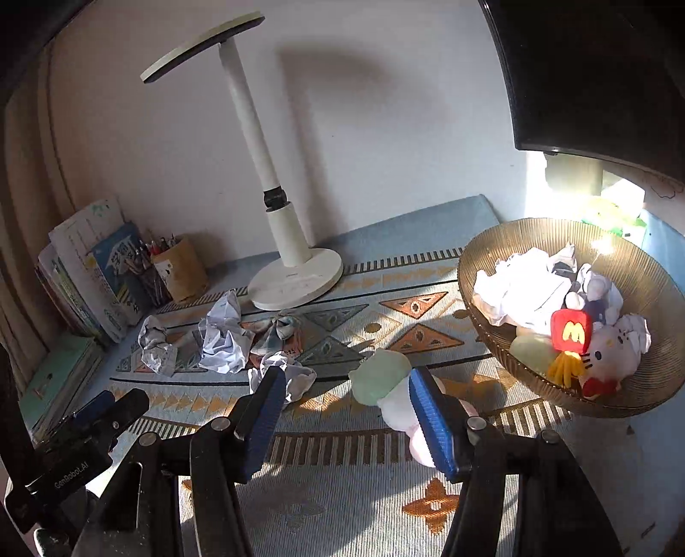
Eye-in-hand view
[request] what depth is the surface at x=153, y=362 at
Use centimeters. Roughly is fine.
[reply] ~28 centimeters.
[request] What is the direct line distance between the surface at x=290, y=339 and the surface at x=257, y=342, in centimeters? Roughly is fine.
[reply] ~4 centimeters.
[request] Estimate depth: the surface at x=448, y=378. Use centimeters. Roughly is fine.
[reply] ~21 centimeters.
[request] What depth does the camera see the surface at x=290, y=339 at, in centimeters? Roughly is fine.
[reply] ~28 centimeters.
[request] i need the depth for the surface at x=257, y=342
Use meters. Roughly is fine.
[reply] ~0.28 meters.
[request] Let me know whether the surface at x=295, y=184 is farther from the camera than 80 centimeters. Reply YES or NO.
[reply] NO.
